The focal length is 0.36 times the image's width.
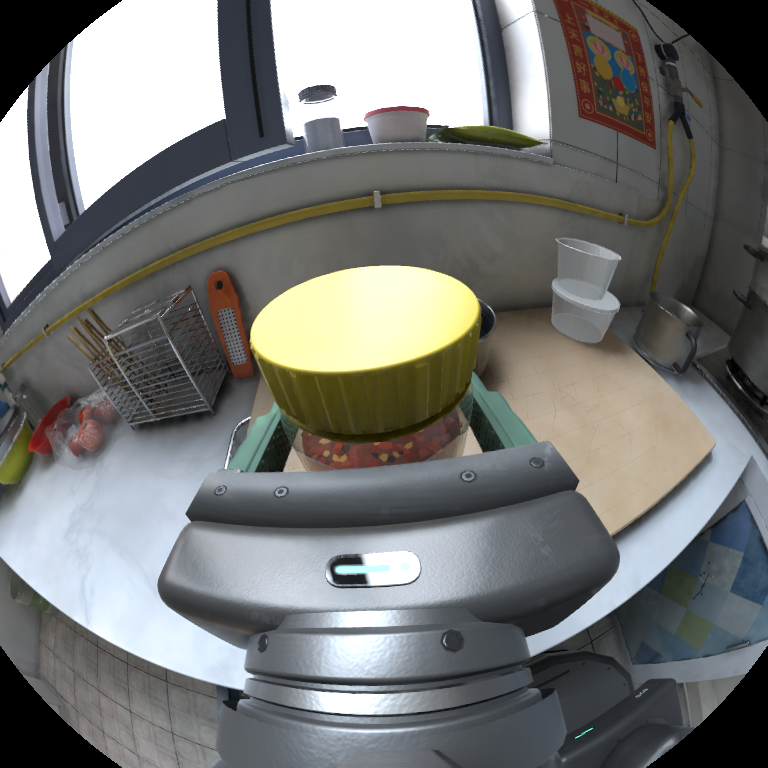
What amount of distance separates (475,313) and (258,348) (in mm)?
75

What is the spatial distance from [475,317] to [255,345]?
76 mm

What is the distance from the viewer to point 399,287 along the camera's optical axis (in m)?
0.11

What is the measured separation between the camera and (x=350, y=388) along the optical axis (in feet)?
0.25

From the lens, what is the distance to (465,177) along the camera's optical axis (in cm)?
37.0

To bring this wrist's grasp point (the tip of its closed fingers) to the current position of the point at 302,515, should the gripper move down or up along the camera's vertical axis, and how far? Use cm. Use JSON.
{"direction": "down", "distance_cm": 2.6}

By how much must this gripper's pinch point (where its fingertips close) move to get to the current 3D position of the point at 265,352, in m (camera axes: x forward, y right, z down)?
(-0.079, -0.034, -0.016)

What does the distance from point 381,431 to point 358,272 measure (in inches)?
3.37

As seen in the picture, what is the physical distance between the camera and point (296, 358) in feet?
0.26

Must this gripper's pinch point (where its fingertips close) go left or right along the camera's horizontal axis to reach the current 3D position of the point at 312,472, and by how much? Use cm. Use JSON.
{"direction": "left", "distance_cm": 1.7}

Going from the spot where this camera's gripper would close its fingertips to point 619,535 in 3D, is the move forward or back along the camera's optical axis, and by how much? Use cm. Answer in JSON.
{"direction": "forward", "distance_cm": 4.1}

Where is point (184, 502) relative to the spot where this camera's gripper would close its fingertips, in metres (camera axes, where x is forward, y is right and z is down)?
(0.130, -0.271, 0.157)

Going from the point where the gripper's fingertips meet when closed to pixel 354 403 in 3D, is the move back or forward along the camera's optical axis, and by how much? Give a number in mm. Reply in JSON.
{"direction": "back", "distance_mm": 83}

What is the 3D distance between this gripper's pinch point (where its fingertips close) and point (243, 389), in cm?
39.3

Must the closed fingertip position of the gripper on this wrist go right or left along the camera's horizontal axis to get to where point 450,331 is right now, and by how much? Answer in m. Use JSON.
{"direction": "right", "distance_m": 0.024}

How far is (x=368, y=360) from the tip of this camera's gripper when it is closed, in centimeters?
8.9

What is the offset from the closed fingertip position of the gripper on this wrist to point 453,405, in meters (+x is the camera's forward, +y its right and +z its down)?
(-0.063, 0.029, 0.002)

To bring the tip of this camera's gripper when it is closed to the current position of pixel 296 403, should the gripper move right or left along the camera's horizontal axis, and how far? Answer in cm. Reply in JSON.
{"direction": "left", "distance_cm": 2.5}

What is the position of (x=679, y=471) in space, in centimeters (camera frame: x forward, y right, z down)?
(21.0, 39.6, 11.7)

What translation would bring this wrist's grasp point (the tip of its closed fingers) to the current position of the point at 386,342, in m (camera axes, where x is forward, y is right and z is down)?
(-0.082, 0.005, -0.018)
